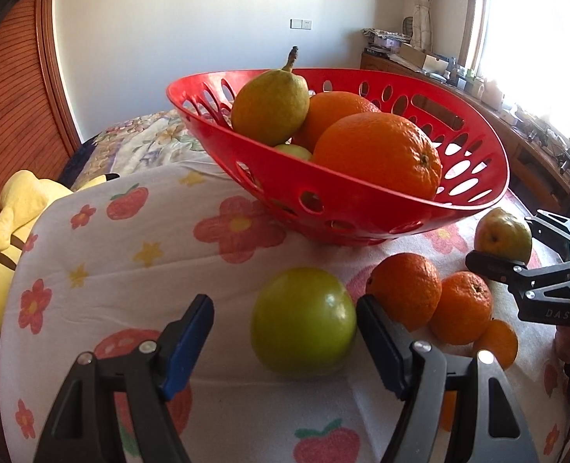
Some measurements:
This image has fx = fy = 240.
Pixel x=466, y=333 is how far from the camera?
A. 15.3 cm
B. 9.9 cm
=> B
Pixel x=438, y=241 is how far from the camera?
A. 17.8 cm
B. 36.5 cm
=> A
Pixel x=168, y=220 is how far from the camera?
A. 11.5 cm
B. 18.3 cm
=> B
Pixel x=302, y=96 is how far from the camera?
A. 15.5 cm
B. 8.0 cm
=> A
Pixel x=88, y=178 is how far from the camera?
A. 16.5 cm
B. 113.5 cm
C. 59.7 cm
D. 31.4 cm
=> C
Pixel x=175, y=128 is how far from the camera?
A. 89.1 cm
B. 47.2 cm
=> A
